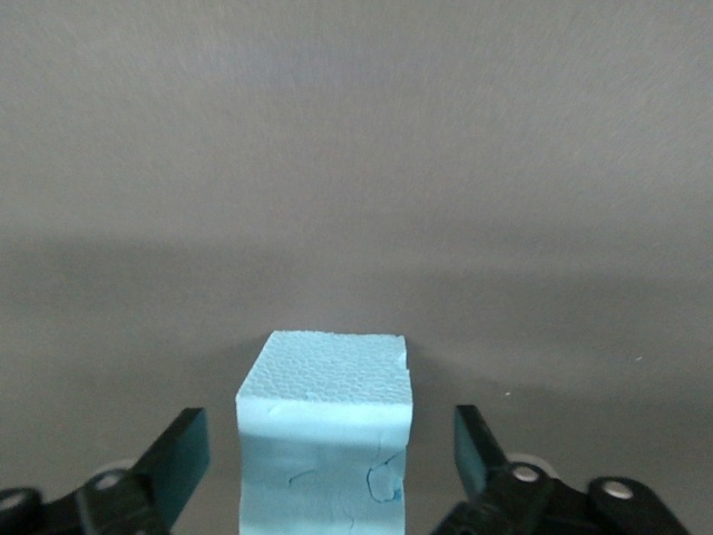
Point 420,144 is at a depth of 18 cm.
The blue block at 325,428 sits 14 cm from the camera.
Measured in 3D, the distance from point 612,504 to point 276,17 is 19 cm.
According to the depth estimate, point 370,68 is 17 cm from the camera.
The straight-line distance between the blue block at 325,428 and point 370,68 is 13 cm.
